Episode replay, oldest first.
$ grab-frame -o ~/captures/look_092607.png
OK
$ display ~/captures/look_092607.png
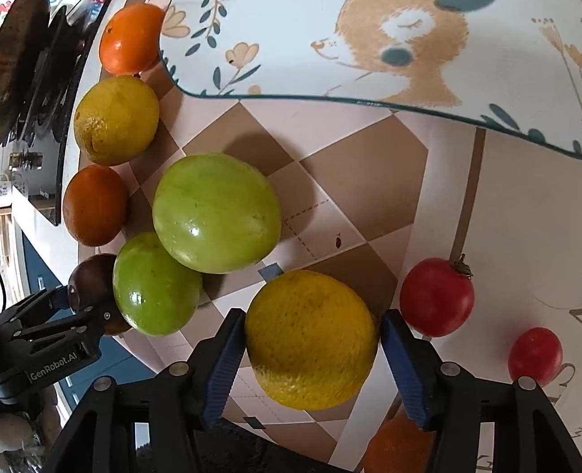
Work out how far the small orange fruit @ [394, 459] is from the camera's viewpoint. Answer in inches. 3.4 inches
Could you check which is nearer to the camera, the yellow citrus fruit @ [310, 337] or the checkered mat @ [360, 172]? the yellow citrus fruit
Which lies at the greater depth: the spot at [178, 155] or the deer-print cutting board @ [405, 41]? the spot at [178, 155]
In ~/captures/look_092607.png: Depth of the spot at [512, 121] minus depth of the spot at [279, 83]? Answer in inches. -1.5 inches
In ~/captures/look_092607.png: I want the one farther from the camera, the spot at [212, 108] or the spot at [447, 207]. the spot at [212, 108]
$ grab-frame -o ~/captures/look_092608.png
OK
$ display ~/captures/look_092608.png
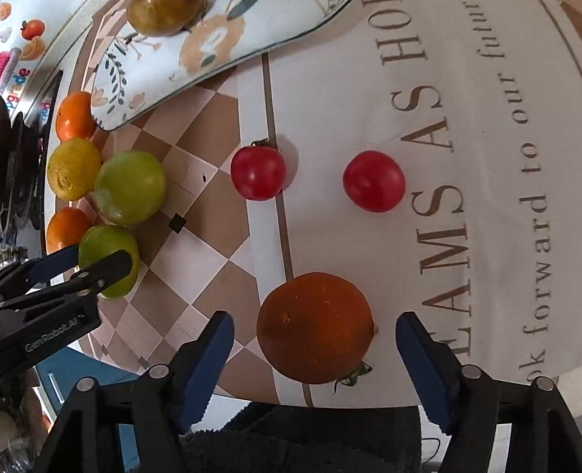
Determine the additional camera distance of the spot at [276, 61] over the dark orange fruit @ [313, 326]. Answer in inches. 1.9 inches
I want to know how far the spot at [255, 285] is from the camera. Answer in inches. 6.6 inches
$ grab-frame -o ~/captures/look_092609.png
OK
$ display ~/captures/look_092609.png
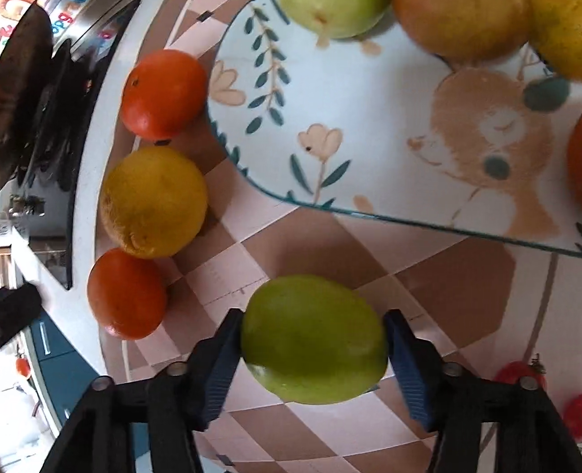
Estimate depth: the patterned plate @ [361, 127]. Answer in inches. 4.6 inches
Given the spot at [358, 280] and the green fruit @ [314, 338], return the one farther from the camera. the spot at [358, 280]
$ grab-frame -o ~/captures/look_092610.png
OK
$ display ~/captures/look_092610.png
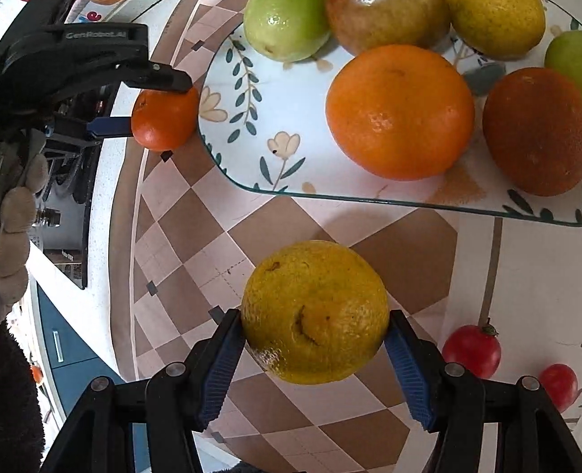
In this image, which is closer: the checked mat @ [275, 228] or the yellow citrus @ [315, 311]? the yellow citrus
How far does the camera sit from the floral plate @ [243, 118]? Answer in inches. 6.6 inches
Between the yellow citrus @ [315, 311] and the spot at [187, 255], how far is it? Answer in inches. 5.8 inches
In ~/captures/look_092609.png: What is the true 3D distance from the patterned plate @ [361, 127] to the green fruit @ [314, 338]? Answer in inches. 3.6 inches
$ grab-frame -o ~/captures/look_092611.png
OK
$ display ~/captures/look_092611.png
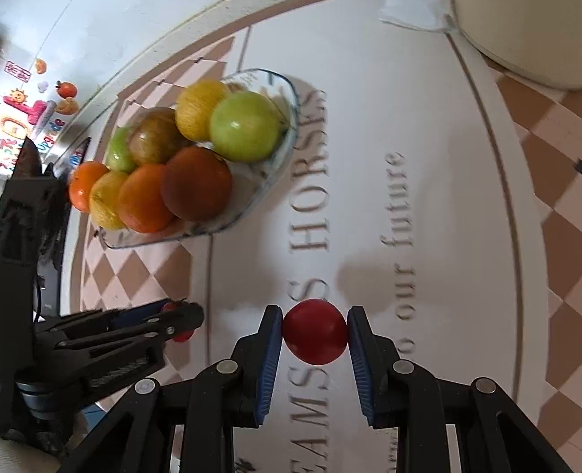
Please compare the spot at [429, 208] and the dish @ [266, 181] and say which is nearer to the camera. the spot at [429, 208]
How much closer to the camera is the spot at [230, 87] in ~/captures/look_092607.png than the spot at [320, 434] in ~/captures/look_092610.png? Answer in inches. 1.5 inches
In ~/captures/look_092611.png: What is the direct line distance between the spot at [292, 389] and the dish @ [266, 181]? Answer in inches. 5.7 inches
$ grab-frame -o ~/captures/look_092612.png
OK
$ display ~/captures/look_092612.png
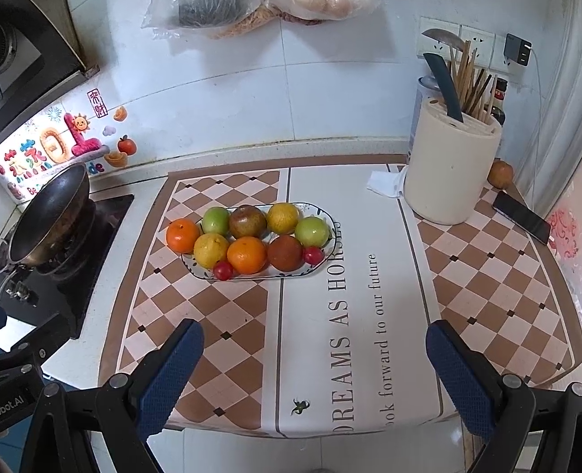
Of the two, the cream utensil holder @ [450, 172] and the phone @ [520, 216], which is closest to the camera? the cream utensil holder
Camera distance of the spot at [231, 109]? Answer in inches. 21.8 inches
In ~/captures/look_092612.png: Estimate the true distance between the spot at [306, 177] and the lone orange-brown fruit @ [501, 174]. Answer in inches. 17.7 inches
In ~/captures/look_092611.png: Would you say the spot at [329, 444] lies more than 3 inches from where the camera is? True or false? true
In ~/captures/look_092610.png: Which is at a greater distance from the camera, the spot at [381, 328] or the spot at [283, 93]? the spot at [283, 93]
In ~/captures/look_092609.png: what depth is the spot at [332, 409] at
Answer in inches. 5.1 inches
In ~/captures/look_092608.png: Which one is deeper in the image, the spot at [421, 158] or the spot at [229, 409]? the spot at [229, 409]
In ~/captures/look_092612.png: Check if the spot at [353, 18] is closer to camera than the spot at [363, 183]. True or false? true
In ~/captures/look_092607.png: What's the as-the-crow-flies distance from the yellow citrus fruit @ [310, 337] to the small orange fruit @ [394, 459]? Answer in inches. 3.0 inches
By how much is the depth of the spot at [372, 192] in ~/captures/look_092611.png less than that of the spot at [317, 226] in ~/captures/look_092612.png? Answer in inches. 10.1 inches
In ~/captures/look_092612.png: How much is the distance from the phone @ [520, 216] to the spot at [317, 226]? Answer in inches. 17.7 inches
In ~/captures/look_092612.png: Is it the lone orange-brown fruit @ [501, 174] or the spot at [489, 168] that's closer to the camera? the spot at [489, 168]
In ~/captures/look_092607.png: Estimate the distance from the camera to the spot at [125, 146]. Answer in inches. 5.6 inches
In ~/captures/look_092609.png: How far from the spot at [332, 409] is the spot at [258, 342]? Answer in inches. 3.0 inches
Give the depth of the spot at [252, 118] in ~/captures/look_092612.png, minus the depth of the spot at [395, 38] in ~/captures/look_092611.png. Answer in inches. 14.8 inches
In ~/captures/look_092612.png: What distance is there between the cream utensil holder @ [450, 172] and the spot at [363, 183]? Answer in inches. 8.1 inches
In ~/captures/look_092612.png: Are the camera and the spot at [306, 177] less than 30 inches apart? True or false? true
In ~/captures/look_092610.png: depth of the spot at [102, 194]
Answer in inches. 11.1 inches
